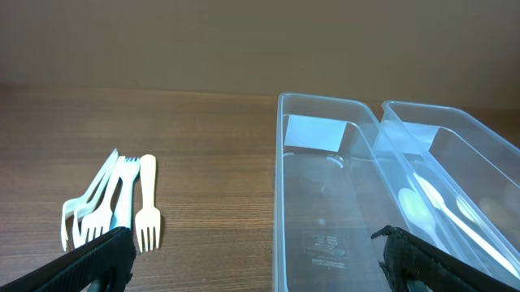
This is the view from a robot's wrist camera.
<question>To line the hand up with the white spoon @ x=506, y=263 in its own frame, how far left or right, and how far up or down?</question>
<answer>right by 27.3 centimeters, down by 17.1 centimeters</answer>
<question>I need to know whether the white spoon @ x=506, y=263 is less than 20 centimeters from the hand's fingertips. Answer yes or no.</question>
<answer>no</answer>
